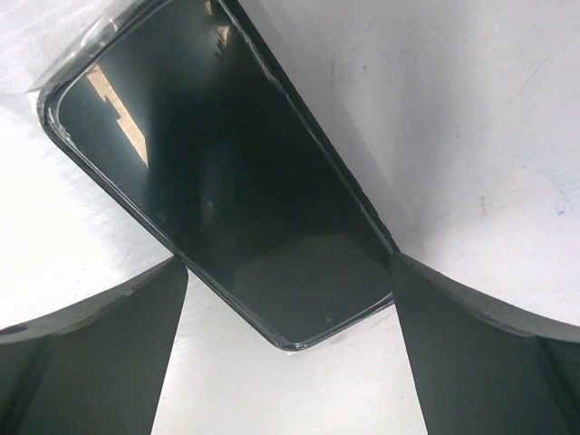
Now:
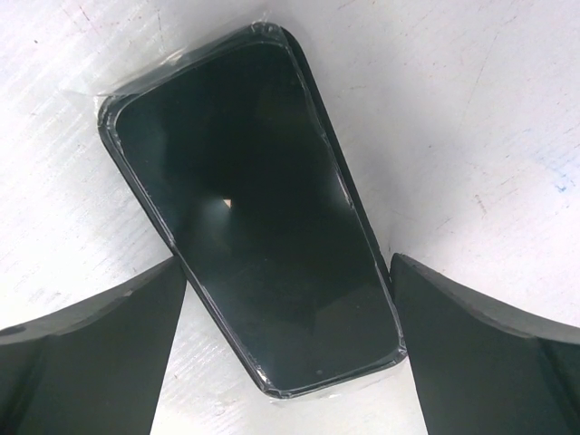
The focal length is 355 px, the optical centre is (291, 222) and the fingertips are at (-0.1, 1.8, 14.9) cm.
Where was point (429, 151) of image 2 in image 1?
[455, 140]
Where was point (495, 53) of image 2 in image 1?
[555, 57]
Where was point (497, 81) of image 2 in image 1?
[546, 87]
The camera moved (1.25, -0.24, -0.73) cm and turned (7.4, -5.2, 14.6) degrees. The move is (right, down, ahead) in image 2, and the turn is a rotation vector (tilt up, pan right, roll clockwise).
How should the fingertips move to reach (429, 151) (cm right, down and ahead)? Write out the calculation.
Match in image 1: (455, 140)
Lens distortion: small
Without the rotation = (455, 140) rotated by (-7.4, 5.2, -14.6) degrees = (469, 141)
Parallax in x = 469 - 429 = 40 px
Pixels from centre = 469 - 291 = 178 px
Depth = (focal length * move right - pixels from centre * move ahead) / parallax = (355 * 1.25 - 178 * (-0.73)) / 40 = (443.75 - (-129.94)) / 40 = 573.69 / 40 = 14.3 cm
Right of the camera = (x - centre x) * depth / focal length = (429 - 291) * 14.3 / 355 = 5.6 cm
Down from the camera = (y - centre y) * depth / focal length = (151 - 222) * 14.3 / 355 = -2.9 cm
Offset = (right, down, depth) - fingertips = (5.6, -2.9, 14.3) - (-0.1, 1.8, 14.9) = (5.7, -4.7, -0.6) cm
Between the fingers? no
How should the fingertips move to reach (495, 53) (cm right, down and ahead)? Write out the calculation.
Match in image 1: (555, 57)
Lens distortion: small
Without the rotation = (555, 57) rotated by (-7.4, 5.2, -14.6) degrees = (543, 37)
Parallax in x = 543 - 495 = 48 px
Pixels from centre = 543 - 291 = 252 px
Depth = (focal length * move right - pixels from centre * move ahead) / parallax = (355 * 1.25 - 252 * (-0.73)) / 48 = (443.75 - (-183.96)) / 48 = 627.71 / 48 = 13.1 cm
Right of the camera = (x - centre x) * depth / focal length = (495 - 291) * 13.1 / 355 = 7.5 cm
Down from the camera = (y - centre y) * depth / focal length = (53 - 222) * 13.1 / 355 = -6.2 cm
Offset = (right, down, depth) - fingertips = (7.5, -6.2, 13.1) - (-0.1, 1.8, 14.9) = (7.6, -8.0, -1.8) cm
Between the fingers? no
